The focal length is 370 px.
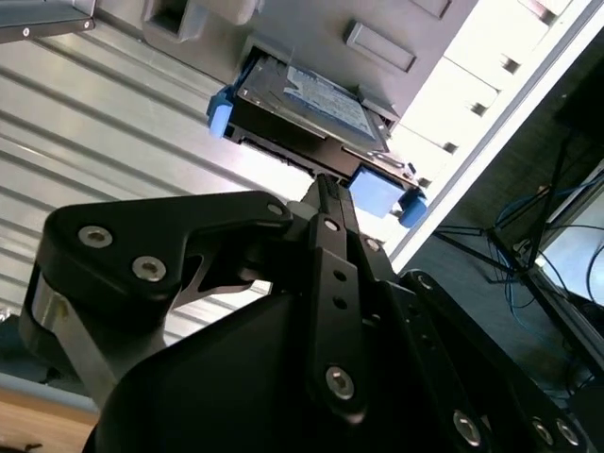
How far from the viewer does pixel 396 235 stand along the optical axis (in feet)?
1.287

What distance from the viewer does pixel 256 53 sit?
0.261 metres

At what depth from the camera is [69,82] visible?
312 mm

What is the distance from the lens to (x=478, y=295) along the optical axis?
59.28 inches

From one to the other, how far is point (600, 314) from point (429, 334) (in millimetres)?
1720

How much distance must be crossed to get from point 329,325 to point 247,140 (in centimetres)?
12.4

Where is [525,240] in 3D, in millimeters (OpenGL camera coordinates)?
(805, -57, -1329)

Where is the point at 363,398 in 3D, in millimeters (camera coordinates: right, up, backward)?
(11, -30, -63)

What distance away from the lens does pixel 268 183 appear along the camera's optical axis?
0.360 m

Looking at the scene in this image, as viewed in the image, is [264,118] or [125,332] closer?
[125,332]

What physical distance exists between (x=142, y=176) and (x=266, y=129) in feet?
0.744

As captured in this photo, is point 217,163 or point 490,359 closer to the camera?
point 490,359

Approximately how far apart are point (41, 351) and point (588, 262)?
1.580 metres

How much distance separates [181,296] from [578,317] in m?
1.253

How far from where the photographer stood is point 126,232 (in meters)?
0.079

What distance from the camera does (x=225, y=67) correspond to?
0.301 metres

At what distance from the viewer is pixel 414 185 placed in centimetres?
18.9

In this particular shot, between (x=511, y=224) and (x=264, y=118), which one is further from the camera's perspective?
(x=511, y=224)

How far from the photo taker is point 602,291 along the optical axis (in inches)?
52.06

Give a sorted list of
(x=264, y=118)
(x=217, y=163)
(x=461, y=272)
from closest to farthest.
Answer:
(x=264, y=118)
(x=217, y=163)
(x=461, y=272)

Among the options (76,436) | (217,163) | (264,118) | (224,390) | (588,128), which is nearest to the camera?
(224,390)

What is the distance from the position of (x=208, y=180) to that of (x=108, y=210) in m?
0.284

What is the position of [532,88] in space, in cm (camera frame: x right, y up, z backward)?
(19.6, 11.5, -31.2)
